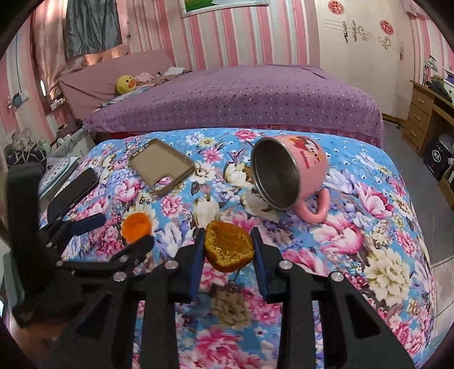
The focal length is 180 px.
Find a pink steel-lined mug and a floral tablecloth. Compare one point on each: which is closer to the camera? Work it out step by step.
Pink steel-lined mug: pixel (289, 176), depth ≈ 18.6 cm
Floral tablecloth: pixel (354, 241), depth ≈ 13.7 cm
Comparison: 13.7 < 18.6
Closer: floral tablecloth
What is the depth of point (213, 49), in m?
2.064
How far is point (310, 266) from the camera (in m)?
0.134
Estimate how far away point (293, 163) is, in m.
0.144
